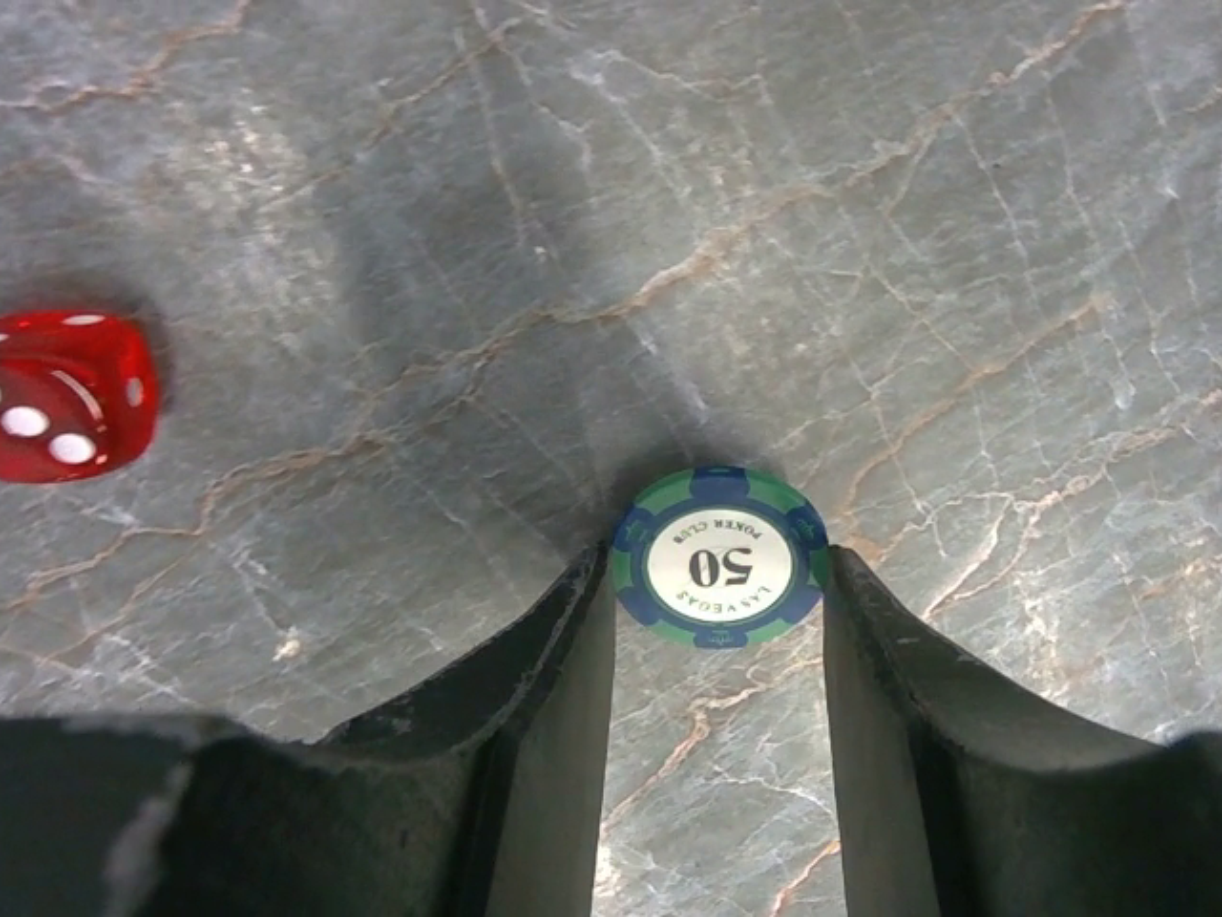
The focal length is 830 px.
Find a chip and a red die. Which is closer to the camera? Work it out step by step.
Chip: pixel (722, 533), depth: about 14.4 cm
Red die: pixel (42, 373), depth: about 9.7 cm
Compare the depths: 9.7 < 14.4
Closer: red die
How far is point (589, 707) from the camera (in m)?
0.105
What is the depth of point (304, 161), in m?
0.109
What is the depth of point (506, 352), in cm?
12.9
